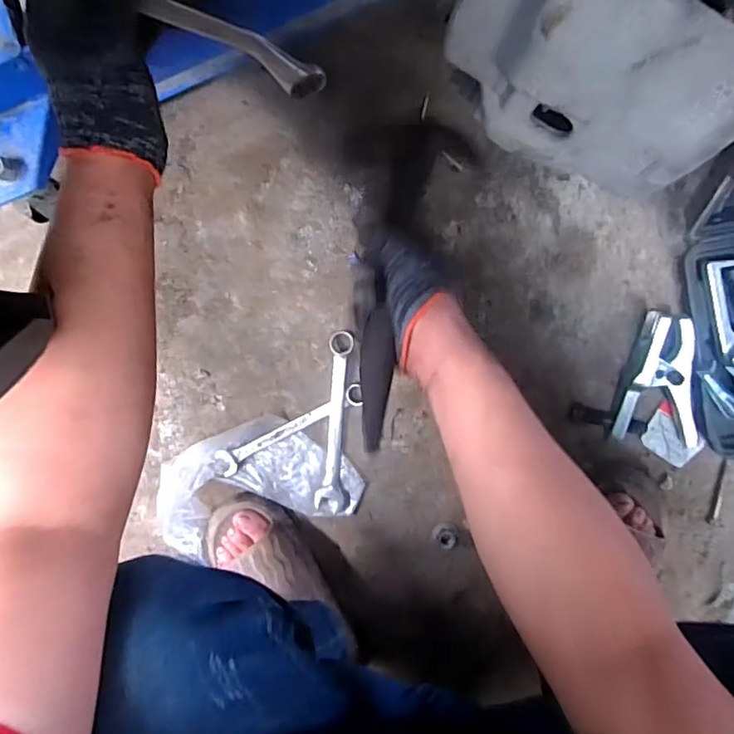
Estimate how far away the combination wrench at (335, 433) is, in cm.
68.9
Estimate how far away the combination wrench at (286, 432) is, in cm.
69.2
